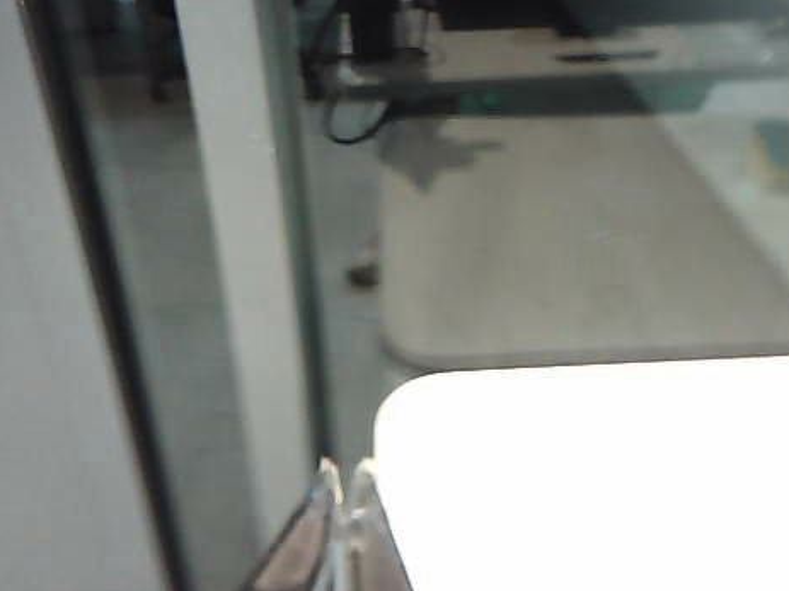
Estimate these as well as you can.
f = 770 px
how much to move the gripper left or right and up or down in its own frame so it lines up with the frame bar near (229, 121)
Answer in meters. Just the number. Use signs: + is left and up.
+0.086, -0.072
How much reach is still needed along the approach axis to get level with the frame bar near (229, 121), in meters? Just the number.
0.277
